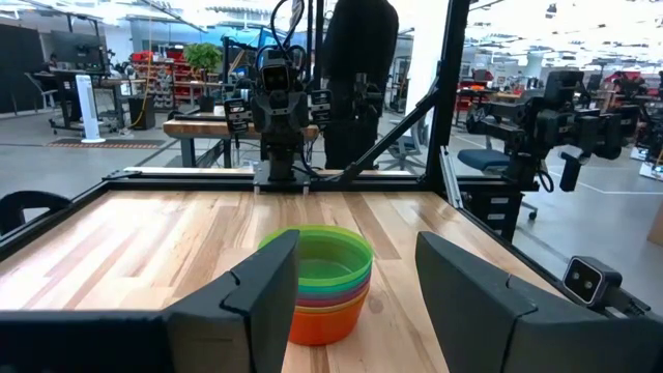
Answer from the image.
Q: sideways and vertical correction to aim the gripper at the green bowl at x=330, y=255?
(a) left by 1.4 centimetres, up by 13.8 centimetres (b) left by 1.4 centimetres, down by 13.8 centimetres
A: (b)
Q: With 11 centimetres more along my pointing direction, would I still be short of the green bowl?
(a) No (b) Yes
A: (b)
